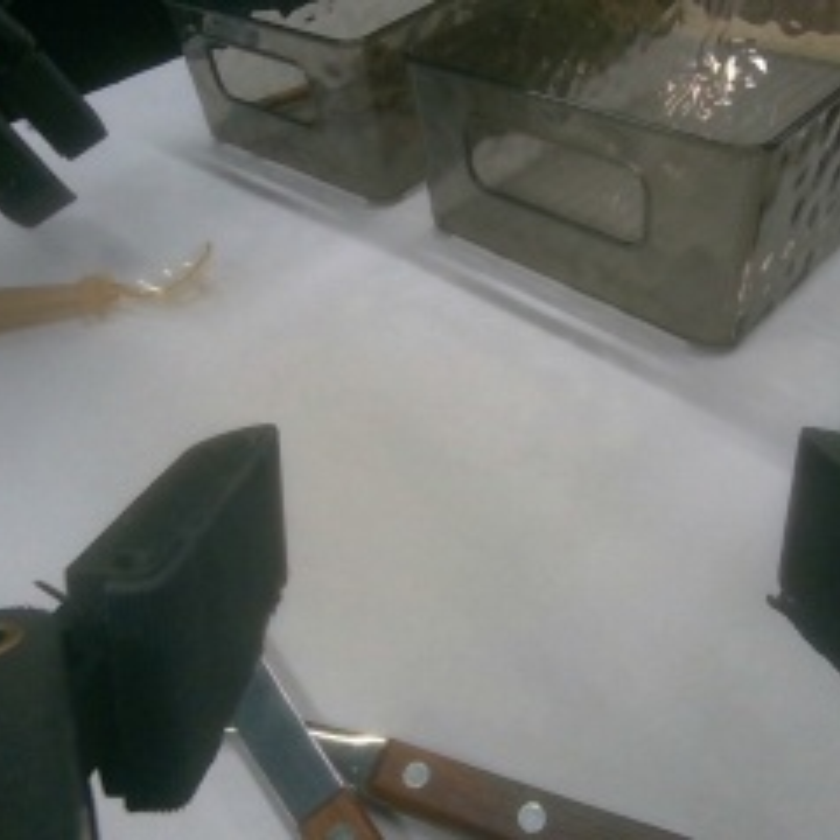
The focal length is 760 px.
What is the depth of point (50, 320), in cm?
32.6
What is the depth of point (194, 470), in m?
0.083
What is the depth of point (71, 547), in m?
0.236
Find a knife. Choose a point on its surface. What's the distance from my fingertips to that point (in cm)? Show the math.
Where the fingertips would meet: at (524, 465), depth ≈ 11.2 cm
Knife: at (323, 806), depth ≈ 16.8 cm
Ahead = object depth - fingertip depth = 16.8 - 11.2 = 5.6 cm
Right of the fingertips ≈ -4.0 cm
Down from the fingertips ≈ 7.9 cm
Distance = √(ahead² + right² + down²) = √(5.6² + (-4.0)² + 7.9²) = 10.5 cm
